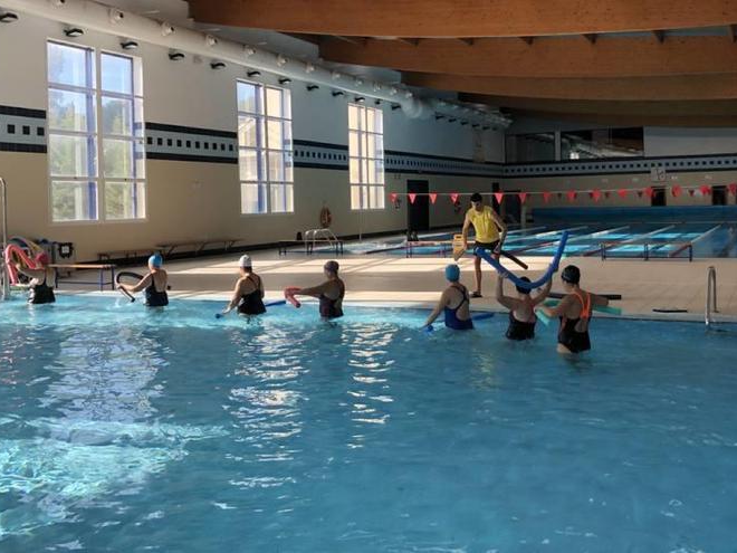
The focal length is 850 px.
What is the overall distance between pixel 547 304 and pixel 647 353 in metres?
0.98

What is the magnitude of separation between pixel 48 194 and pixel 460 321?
9380 millimetres

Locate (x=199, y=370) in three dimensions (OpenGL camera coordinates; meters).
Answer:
(-1.41, -0.78, -7.06)

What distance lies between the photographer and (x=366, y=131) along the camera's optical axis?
88.5 ft

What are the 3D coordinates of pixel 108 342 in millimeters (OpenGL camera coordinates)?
(-2580, -655, -8431)

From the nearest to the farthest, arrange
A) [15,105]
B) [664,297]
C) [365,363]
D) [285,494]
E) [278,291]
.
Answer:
1. [285,494]
2. [365,363]
3. [664,297]
4. [278,291]
5. [15,105]

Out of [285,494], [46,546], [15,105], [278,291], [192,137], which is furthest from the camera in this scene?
[192,137]

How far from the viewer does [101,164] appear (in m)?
16.2

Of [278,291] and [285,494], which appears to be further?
[278,291]

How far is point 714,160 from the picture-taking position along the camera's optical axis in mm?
35249

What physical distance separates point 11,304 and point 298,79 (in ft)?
37.9

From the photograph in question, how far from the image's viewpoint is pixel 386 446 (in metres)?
4.84

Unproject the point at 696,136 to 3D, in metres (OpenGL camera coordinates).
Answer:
(13.77, 5.86, -35.47)

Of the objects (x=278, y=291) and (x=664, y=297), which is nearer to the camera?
(x=664, y=297)

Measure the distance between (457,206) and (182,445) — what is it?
1149 inches

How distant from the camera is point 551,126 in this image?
125ft

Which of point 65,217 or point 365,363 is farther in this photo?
point 65,217

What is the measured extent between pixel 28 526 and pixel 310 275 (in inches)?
405

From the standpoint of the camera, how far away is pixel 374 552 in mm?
3367

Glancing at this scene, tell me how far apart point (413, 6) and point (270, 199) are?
7973 mm

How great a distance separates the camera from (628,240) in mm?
22096

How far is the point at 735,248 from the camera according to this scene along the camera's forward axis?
18198 millimetres

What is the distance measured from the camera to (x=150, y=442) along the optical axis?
496cm
